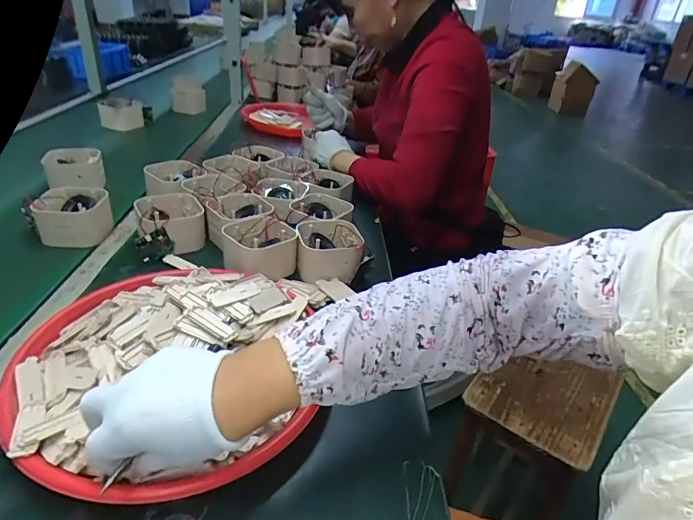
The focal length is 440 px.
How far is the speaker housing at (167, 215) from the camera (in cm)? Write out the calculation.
Endpoints: (137, 222), (205, 222)
Actual span ≈ 10.2 cm
Apparent span = 205 - 137 = 68 px
Distance from the camera = focal length · actual span / apparent span = 440 · 10.2 / 68 = 66.0 cm
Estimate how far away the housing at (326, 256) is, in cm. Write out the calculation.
Endpoints: (297, 250), (363, 250)
Actual span ≈ 9.7 cm
Apparent span = 363 - 297 = 66 px
Distance from the camera = focal length · actual span / apparent span = 440 · 9.7 / 66 = 64.7 cm
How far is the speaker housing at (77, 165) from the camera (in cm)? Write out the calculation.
Endpoints: (42, 167), (104, 167)
Actual span ≈ 11.2 cm
Apparent span = 104 - 42 = 62 px
Distance from the camera = focal length · actual span / apparent span = 440 · 11.2 / 62 = 79.5 cm
